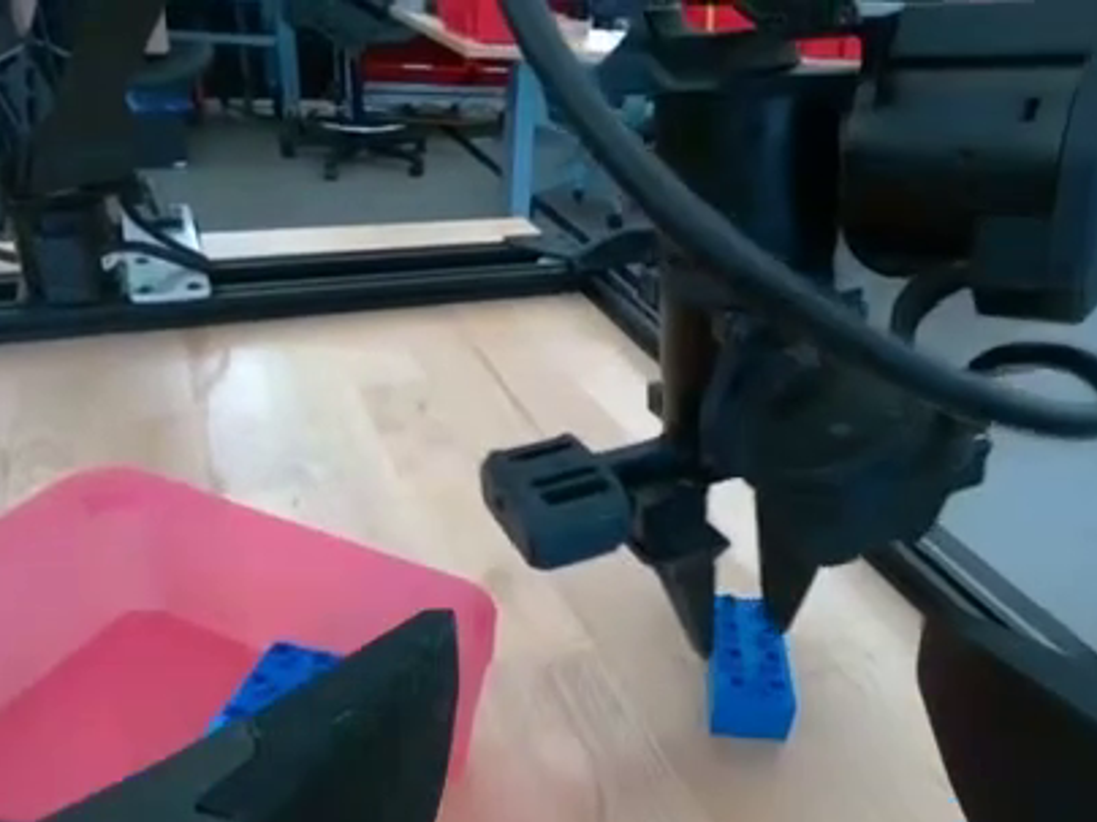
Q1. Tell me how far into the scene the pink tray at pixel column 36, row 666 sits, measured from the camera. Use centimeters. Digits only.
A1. 33.4

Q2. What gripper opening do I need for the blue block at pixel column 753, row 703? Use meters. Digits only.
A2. 0.032

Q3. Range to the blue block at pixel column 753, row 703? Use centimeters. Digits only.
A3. 34.2

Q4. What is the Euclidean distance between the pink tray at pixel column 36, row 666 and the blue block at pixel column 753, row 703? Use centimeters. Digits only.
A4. 27.6

